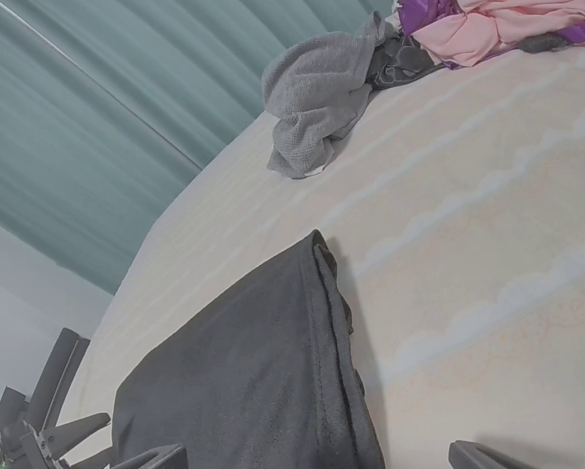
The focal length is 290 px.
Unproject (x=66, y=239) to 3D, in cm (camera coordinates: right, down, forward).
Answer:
(-178.8, -4.8, 200.0)

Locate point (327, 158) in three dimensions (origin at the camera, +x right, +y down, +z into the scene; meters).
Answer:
(0.040, -0.091, 0.346)

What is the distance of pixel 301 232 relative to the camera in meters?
0.274

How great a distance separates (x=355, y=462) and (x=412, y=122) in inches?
11.40

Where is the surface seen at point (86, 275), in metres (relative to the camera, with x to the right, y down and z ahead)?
(-1.819, 0.272, 2.243)

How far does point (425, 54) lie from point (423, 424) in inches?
16.61

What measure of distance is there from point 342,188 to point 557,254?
196 mm

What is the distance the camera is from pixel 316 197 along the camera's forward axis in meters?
0.302

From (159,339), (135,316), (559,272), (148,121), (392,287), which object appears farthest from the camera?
(148,121)

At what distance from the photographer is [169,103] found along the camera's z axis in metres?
1.470

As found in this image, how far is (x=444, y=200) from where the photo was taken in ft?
0.574

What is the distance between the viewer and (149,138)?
1577 mm

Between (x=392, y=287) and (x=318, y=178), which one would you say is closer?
(x=392, y=287)

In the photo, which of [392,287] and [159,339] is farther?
[159,339]

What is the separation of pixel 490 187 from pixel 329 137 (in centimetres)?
25.4

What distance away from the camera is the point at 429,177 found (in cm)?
20.0

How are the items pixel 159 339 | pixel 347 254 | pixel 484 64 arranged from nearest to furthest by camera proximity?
1. pixel 347 254
2. pixel 484 64
3. pixel 159 339

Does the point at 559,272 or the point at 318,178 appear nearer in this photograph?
the point at 559,272

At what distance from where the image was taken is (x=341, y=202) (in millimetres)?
261

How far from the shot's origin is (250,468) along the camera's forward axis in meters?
0.116

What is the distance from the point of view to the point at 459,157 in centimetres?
19.3

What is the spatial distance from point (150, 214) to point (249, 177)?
1.584m

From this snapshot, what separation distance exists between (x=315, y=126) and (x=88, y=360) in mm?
923
